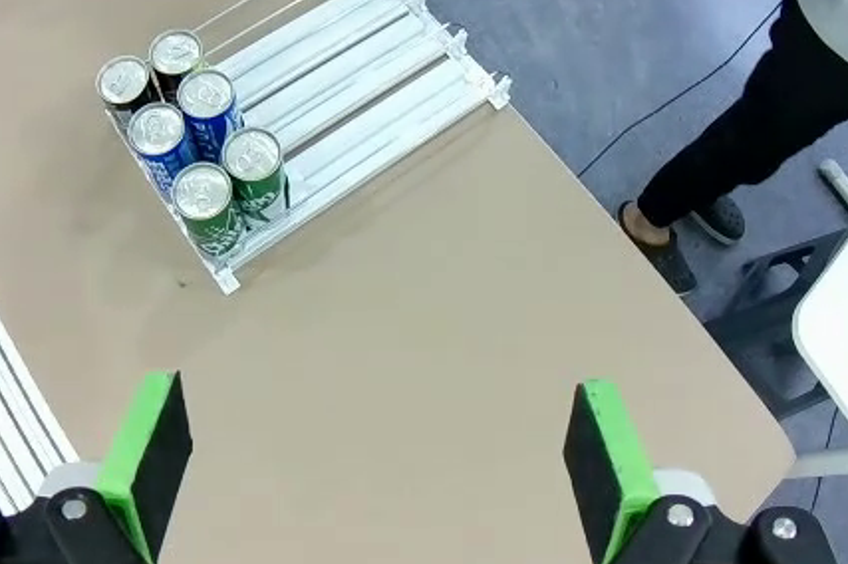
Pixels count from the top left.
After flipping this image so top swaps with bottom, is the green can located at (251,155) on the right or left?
left
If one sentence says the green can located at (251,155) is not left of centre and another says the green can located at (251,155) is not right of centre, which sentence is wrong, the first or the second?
the first
